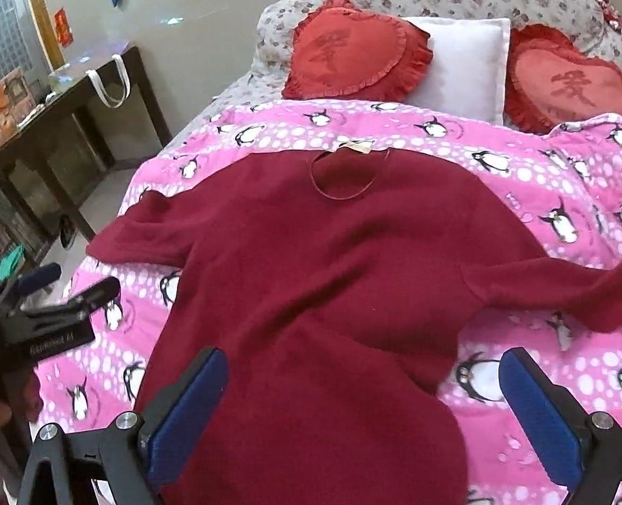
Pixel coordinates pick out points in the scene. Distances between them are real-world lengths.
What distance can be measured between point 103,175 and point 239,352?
2.537 metres

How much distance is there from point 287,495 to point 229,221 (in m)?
0.327

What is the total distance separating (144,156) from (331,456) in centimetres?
235.8

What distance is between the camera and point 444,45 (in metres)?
0.642

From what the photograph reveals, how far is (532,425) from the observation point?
2.72 inches

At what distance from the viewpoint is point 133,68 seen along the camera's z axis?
141.9 cm

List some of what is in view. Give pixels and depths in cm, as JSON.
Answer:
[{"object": "dark red long-sleeved sweater", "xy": [313, 263], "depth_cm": 36.3}, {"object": "pink penguin quilt", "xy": [541, 200], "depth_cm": 31.4}]

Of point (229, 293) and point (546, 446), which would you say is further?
point (229, 293)

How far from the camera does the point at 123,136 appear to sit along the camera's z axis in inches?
77.41

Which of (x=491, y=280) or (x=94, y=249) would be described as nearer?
(x=491, y=280)

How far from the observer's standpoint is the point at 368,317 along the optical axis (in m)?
0.301

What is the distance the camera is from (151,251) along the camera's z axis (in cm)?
42.5

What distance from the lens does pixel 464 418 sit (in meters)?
0.236

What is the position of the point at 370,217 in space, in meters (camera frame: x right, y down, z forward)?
(0.066, -0.039, 0.357)

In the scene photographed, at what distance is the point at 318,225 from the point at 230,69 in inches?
55.29

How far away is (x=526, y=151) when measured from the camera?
372mm

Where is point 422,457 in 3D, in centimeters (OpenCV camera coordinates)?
(8.4, 16.5, 21.3)

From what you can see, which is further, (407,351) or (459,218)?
(459,218)
